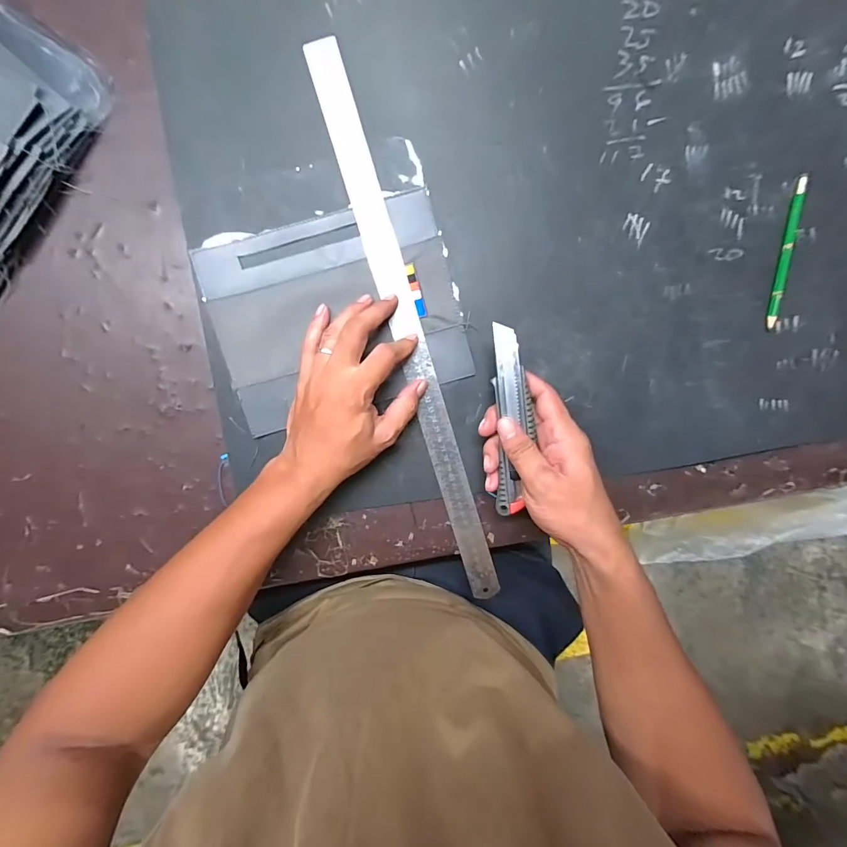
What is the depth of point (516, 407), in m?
0.345
